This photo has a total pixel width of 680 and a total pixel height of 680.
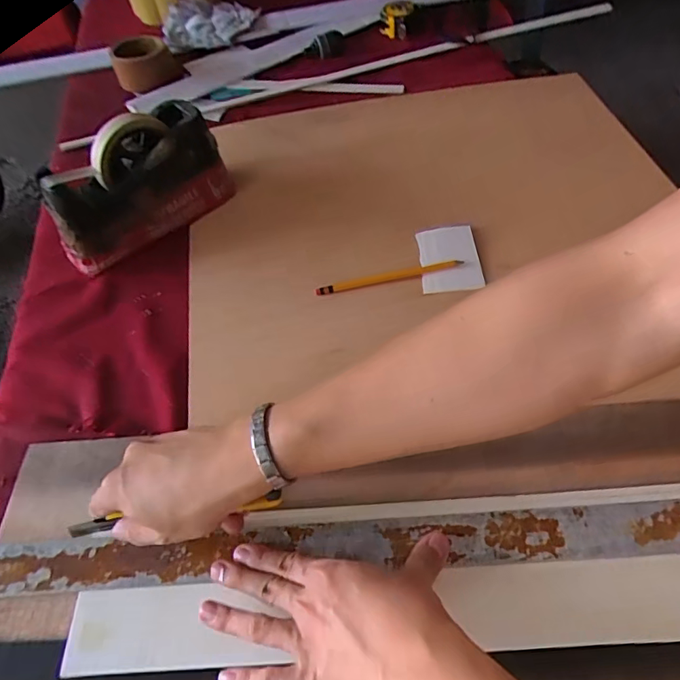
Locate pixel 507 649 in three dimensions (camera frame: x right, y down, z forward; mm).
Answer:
(112, 206, 328)

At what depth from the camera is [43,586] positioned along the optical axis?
36.7 centimetres

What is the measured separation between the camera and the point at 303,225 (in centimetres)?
56.9

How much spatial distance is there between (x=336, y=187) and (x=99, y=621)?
20.17 inches

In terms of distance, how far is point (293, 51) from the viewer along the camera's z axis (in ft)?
2.648

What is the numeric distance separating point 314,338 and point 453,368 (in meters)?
0.252

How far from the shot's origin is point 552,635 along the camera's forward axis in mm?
331

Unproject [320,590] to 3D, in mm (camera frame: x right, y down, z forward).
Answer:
(-12, 153, 301)

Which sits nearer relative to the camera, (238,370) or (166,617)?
(166,617)

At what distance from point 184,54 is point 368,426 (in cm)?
83.0

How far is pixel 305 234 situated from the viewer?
22.26 inches

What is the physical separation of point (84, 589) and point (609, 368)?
38.4 cm

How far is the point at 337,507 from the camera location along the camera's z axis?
388 mm

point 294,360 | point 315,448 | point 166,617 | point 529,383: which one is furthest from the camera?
point 294,360

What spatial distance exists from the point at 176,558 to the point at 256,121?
1.927 feet

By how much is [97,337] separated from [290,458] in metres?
0.330

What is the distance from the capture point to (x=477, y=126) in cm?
75.4

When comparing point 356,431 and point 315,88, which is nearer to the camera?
point 356,431

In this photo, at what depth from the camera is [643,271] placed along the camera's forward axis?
0.229 m

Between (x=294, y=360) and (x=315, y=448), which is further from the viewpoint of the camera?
(x=294, y=360)

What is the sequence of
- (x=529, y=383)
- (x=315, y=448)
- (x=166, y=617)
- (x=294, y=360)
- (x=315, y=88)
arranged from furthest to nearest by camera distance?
(x=315, y=88) → (x=294, y=360) → (x=166, y=617) → (x=315, y=448) → (x=529, y=383)

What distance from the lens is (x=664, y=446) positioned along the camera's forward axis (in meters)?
0.405

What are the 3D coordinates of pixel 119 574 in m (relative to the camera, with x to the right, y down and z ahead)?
(-0.165, 0.175, 0.367)
